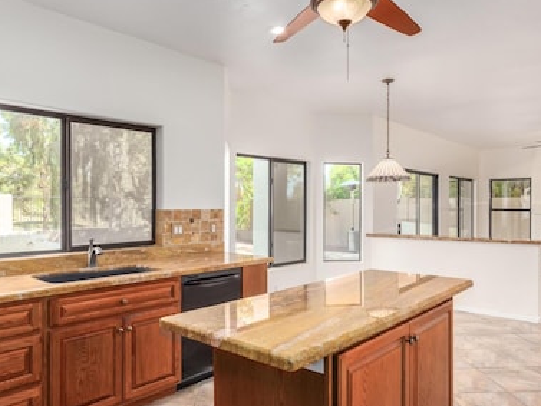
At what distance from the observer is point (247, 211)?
18.9 feet

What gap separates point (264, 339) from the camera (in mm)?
1457

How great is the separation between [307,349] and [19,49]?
2885mm

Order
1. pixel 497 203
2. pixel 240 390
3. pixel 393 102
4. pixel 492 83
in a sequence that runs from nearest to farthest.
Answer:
pixel 240 390 < pixel 492 83 < pixel 393 102 < pixel 497 203

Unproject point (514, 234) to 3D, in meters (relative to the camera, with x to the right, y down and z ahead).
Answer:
(5.74, 0.75, 10.14)

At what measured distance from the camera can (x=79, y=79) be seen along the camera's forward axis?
3.30 metres

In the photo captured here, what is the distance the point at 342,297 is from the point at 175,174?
2338 mm

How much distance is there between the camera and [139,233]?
12.5 feet

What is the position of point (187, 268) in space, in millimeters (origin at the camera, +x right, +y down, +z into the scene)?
(-605, 483, 3162)

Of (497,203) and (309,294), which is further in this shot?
(497,203)

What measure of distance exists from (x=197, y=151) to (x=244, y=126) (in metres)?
1.42

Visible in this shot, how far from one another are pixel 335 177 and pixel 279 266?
5.51ft

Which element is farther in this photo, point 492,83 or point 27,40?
point 492,83

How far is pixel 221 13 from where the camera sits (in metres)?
3.16

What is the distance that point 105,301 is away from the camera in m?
2.71

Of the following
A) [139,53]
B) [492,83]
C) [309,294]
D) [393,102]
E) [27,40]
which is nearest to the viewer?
[309,294]

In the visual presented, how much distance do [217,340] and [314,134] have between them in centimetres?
532

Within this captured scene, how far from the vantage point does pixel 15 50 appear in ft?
9.76

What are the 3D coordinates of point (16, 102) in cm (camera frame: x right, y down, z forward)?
(-174, -69, 300)

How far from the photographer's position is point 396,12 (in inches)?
86.6

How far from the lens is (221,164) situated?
4.30 m

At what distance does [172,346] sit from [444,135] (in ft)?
23.6

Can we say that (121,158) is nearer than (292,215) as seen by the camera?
Yes
